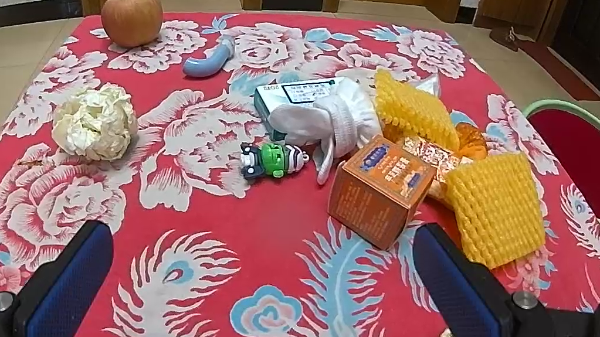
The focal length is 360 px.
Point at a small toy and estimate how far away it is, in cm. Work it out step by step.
Pixel: (274, 159)
Endpoints: (241, 161), (307, 160)
Size in the image = sqrt((307 - 241)^2 + (161 - 160)^2) = 66 px
Physical size: about 4.6 cm
Depth = focal length * physical size / size in the image = 360 * 4.6 / 66 = 25.1 cm
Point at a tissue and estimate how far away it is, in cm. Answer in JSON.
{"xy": [94, 125], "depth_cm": 22.6}
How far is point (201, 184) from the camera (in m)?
0.245
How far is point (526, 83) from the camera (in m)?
1.628
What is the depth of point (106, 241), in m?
0.102
